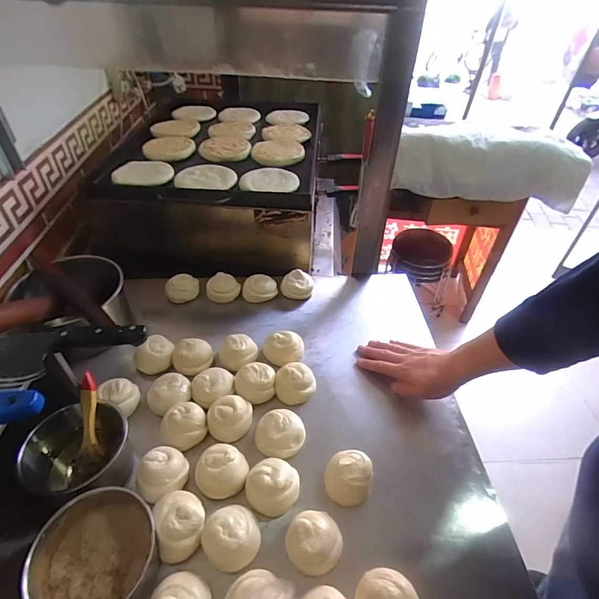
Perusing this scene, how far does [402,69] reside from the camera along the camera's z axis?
61.1 cm

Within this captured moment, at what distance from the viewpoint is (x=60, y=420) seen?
53.5cm

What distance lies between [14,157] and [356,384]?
2.434ft

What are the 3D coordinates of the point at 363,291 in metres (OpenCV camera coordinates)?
(0.153, -0.019, 0.891)

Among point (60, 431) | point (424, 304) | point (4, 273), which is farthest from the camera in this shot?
point (424, 304)

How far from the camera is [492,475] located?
1.39 metres

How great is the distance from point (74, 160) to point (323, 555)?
3.167 ft

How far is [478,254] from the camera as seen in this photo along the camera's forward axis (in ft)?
6.85

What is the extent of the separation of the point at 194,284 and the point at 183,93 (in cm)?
76.9

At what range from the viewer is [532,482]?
136.4cm

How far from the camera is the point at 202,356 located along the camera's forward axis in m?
0.68

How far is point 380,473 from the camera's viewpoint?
55.6 centimetres

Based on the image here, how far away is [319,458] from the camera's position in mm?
565

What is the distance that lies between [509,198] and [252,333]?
3.961 feet

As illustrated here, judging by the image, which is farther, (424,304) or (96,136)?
(424,304)

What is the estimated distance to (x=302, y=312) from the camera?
0.81 m

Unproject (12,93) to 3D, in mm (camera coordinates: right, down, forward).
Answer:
(-495, -356, 648)

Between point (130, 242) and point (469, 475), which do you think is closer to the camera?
point (469, 475)

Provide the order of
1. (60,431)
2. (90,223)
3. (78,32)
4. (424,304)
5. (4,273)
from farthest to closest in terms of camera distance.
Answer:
(424,304) > (78,32) > (90,223) > (4,273) > (60,431)

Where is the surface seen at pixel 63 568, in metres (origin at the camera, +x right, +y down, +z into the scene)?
(-0.275, 0.314, 0.437)

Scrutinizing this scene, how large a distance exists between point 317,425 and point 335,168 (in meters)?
0.77

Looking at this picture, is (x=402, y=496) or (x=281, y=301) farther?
(x=281, y=301)

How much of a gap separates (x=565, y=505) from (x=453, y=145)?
4.328ft
